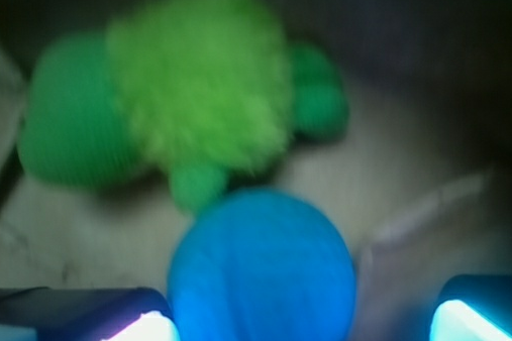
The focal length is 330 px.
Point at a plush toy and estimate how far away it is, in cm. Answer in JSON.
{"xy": [193, 87], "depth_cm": 6.3}
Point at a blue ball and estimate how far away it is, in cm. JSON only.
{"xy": [262, 281], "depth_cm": 5.8}
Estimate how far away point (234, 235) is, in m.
0.061
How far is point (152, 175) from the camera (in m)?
0.096
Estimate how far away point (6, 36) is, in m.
0.093
